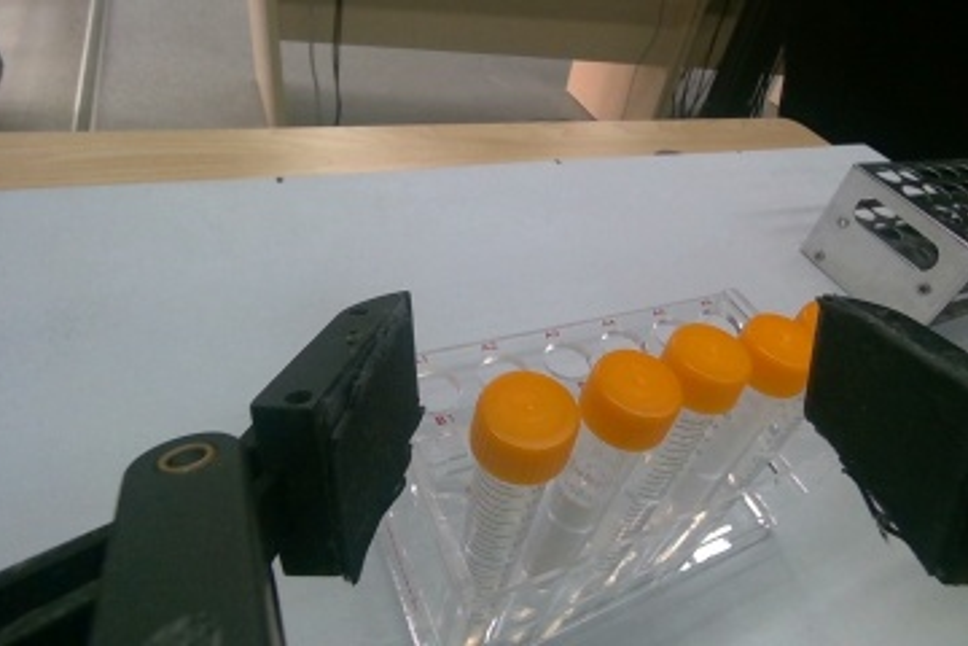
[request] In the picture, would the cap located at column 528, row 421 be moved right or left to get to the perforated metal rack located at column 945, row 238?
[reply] Right.
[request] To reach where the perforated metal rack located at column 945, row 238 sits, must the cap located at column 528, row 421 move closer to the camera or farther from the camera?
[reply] Farther.
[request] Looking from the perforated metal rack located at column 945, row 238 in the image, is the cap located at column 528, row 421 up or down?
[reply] Down.
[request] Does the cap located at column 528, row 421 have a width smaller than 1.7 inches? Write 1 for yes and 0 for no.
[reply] 1
